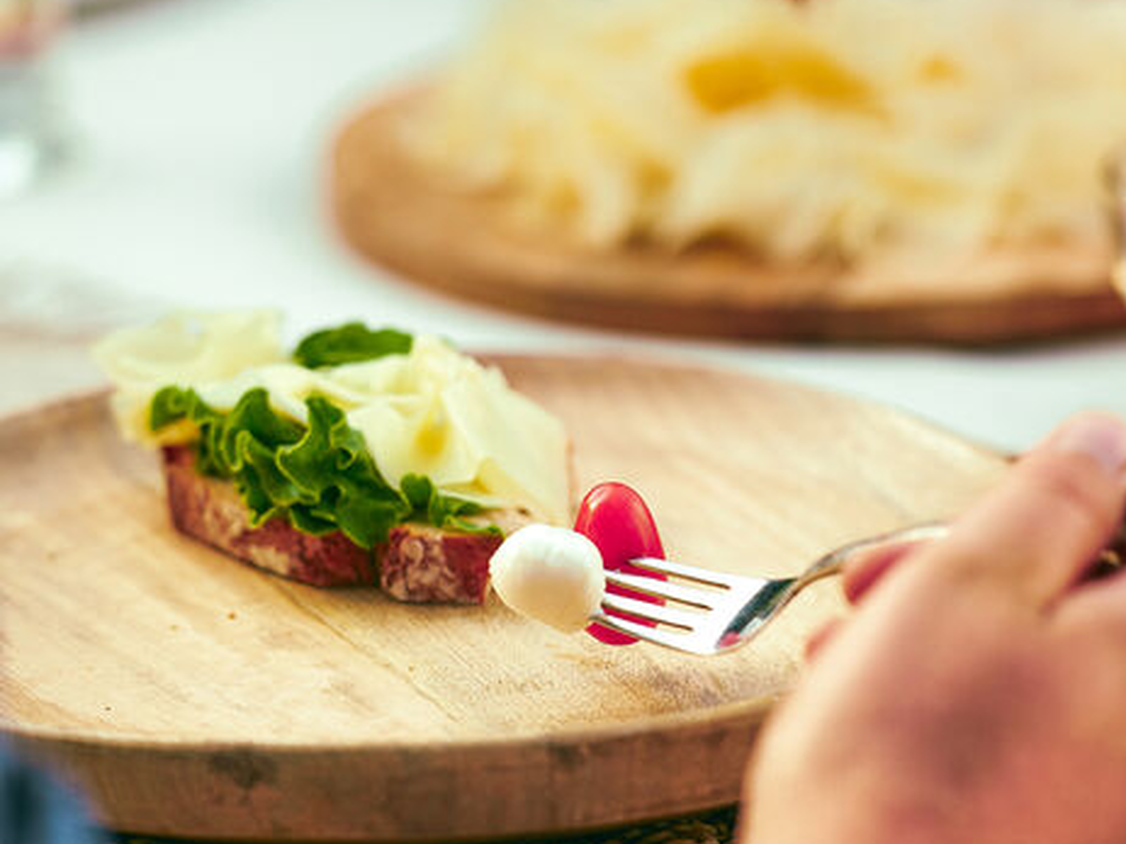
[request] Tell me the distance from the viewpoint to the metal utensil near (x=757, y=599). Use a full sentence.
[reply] From the viewpoint of this photo, the metal utensil near (x=757, y=599) is 728 mm away.
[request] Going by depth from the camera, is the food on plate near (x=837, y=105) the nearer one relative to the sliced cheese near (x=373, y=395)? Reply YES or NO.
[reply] NO
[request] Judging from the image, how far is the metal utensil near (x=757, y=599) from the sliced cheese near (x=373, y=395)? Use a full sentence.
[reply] The distance of the metal utensil near (x=757, y=599) from the sliced cheese near (x=373, y=395) is about 120 mm.
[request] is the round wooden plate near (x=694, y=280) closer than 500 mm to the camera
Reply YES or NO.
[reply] NO
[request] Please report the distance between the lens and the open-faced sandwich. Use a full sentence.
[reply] Along the camera's viewing axis, the open-faced sandwich is 764 mm out.
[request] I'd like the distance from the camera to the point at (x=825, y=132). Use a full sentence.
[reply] In this image, the depth of the point at (x=825, y=132) is roughly 1104 mm.
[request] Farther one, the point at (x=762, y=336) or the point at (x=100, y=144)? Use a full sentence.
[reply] Of the point at (x=762, y=336) and the point at (x=100, y=144), the camera is farther from the point at (x=100, y=144).
